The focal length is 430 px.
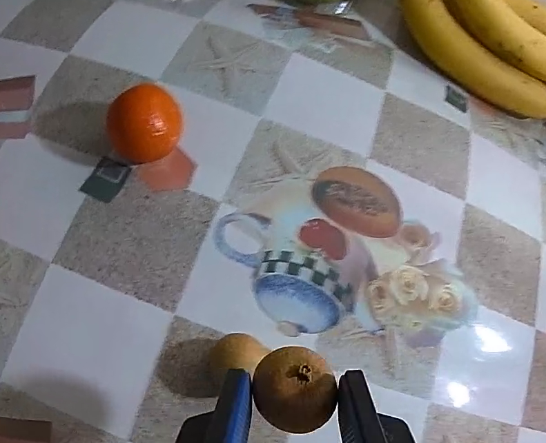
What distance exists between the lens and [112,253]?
0.630ft

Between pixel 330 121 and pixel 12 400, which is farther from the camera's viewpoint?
pixel 330 121

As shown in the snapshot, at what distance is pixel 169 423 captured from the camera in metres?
0.164

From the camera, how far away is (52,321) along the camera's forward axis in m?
0.172

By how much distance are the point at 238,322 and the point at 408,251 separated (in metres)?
0.100

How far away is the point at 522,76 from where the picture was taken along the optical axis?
275 millimetres

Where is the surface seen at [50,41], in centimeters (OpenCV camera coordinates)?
(-14.8, -12.4, 23.8)

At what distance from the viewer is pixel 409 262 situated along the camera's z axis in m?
0.219

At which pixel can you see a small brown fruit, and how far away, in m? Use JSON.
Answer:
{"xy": [295, 389], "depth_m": 0.111}

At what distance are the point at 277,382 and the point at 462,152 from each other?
0.215m

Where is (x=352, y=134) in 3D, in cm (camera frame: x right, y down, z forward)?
(4.7, -5.3, 24.8)

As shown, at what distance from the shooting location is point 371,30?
307 mm

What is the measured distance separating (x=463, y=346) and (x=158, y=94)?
20.4cm

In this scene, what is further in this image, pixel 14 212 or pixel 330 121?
pixel 330 121

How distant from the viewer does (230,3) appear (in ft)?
0.934

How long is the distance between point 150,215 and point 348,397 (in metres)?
0.139

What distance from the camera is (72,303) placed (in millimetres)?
178

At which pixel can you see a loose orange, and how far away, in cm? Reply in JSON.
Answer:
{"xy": [143, 122], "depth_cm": 19.0}

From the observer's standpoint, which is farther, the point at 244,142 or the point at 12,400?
the point at 244,142
